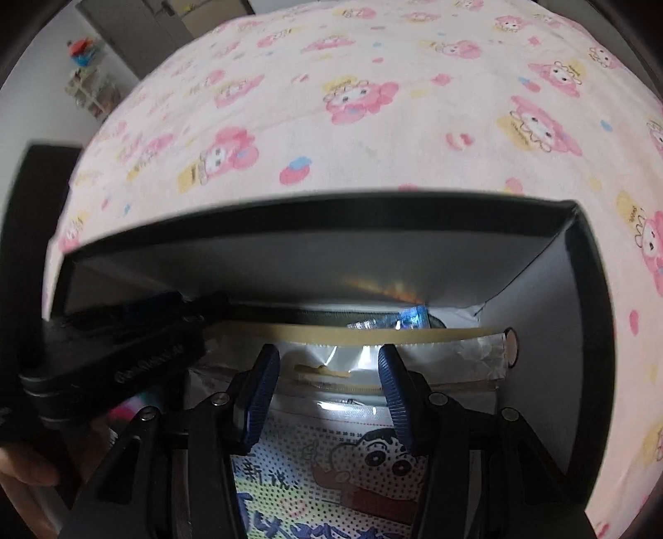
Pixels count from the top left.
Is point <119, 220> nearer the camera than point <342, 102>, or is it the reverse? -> point <342, 102>
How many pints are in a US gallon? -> There are 8 pints in a US gallon.
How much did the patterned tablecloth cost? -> The photo doesn't show a price, so I can't tell what it cost.
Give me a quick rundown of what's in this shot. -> A black two-jaw gripper is reaching into an open dark-edged box holding a shiny package with a cartoon face, all on a pale pink cloth with a cartoon print.
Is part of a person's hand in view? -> Yes, at the lower left.
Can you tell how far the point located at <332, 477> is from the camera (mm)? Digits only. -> 94
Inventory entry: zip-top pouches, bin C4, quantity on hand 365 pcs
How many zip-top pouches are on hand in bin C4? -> 365 pcs
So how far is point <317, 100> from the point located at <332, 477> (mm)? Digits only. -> 315
